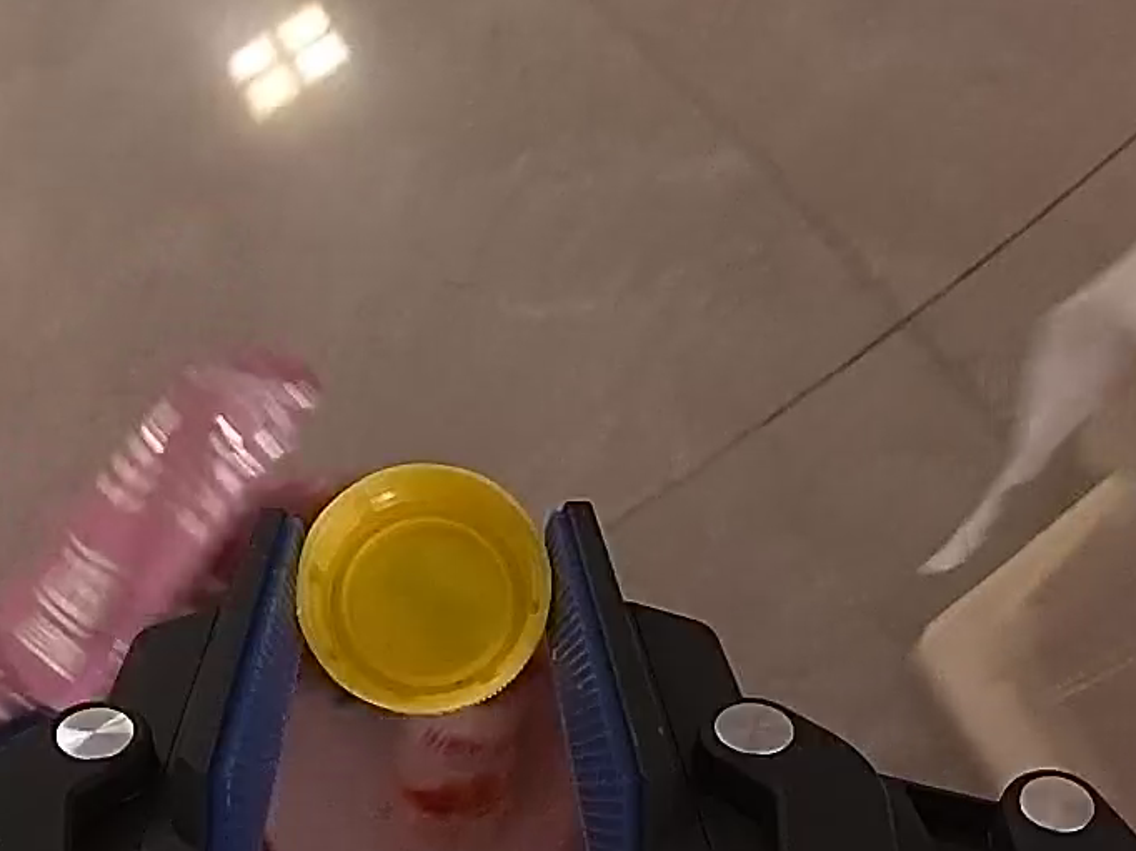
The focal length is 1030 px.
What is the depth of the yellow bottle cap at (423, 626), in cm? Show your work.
Real span ≈ 3.0 cm
Edge pixels: (423, 463), (423, 715)
Span in pixels = 715 - 463 = 252 px
Depth = focal length * real span / span in pixels = 1030 * 3.0 / 252 = 12.3 cm
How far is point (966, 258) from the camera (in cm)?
57.1
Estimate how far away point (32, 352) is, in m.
0.79
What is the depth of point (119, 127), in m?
0.89
